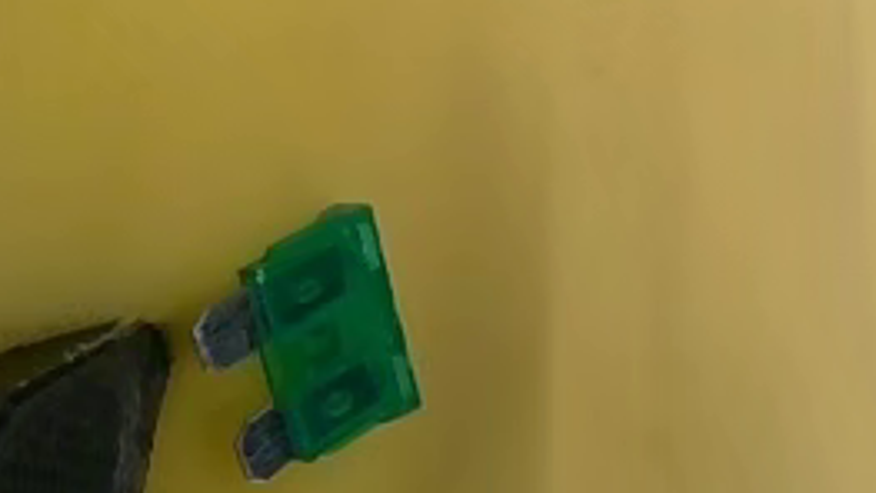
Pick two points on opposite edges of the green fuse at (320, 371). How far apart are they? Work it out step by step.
Actual size ~ 1.7 cm
Opposite edges: (270, 246), (348, 441)
Apparent size = sqrt((348 - 270)**2 + (441 - 246)**2) = 210 px
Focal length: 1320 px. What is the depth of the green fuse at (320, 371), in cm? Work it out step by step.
Distance from the camera = focal length * actual size / apparent size = 1320 * 1.7 / 210 = 10.7 cm
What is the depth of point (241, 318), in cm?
10.8
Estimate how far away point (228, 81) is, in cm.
11.5
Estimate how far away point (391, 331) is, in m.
0.11
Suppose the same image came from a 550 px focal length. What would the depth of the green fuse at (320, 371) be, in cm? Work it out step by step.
Distance from the camera = focal length * actual size / apparent size = 550 * 1.7 / 210 = 4.5 cm
